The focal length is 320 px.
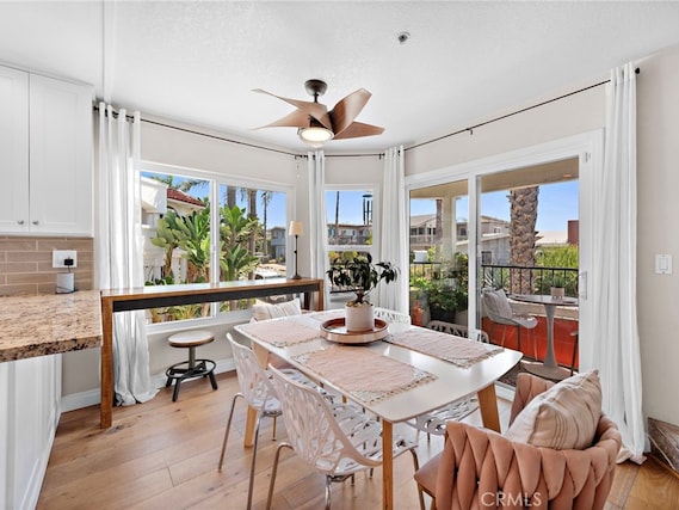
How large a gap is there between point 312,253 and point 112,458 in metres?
2.42

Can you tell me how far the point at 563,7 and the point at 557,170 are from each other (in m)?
1.22

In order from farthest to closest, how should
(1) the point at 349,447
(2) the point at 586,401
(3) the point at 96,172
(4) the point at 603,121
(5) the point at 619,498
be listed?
(3) the point at 96,172 > (4) the point at 603,121 > (5) the point at 619,498 > (1) the point at 349,447 > (2) the point at 586,401

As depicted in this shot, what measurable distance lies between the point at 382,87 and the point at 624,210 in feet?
5.98

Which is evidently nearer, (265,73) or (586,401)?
(586,401)

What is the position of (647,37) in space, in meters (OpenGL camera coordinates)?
(1.75, 1.23, -1.76)

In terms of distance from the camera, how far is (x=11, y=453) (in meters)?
1.21

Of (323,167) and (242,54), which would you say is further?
(323,167)

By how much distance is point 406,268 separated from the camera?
12.0 feet

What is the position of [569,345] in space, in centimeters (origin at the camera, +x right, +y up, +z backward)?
(191, -75, -259)

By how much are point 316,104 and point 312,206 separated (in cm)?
192

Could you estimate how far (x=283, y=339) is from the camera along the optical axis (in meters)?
1.89

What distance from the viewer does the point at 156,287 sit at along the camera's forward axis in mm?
2866

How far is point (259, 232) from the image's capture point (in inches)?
149

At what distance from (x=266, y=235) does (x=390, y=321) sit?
202 centimetres

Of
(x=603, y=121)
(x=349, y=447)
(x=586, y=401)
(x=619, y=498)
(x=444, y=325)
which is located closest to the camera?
(x=586, y=401)

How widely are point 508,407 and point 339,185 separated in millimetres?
2814

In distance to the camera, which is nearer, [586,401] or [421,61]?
[586,401]

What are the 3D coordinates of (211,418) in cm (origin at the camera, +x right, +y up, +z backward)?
(-96, -123, -248)

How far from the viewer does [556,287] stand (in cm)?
253

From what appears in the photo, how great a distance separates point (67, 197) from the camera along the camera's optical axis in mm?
2402

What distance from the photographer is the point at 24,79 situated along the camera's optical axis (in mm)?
2240

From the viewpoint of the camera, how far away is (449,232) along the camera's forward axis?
330 centimetres
